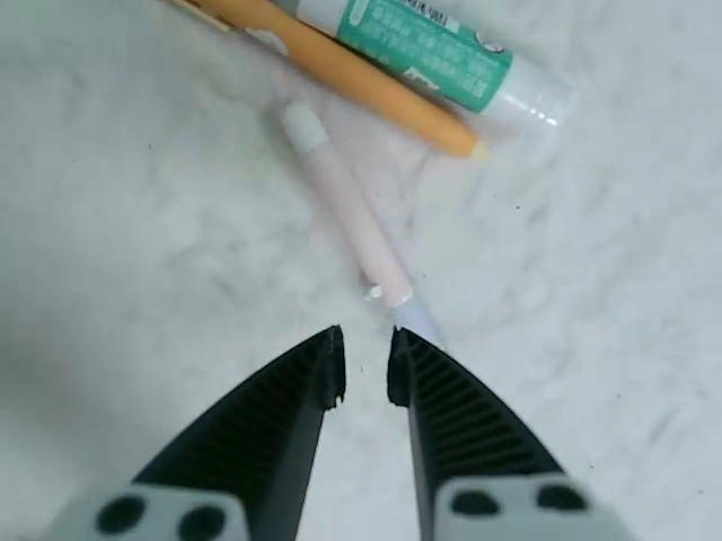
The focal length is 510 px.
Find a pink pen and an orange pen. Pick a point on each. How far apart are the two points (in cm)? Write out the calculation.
Pink pen: at (344, 207), depth ≈ 16.7 cm
Orange pen: at (340, 73), depth ≈ 14.8 cm
Difference in the image plane ≈ 3.7 cm
Depth difference = 16.7 - 14.8 = 1.9 cm
Total distance = √(difference in the image plane² + depth difference²) = √(3.7² + 1.9²) = 4.2 cm
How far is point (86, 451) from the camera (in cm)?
18.7
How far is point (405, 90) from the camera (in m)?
0.150
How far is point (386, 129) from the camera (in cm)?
16.1
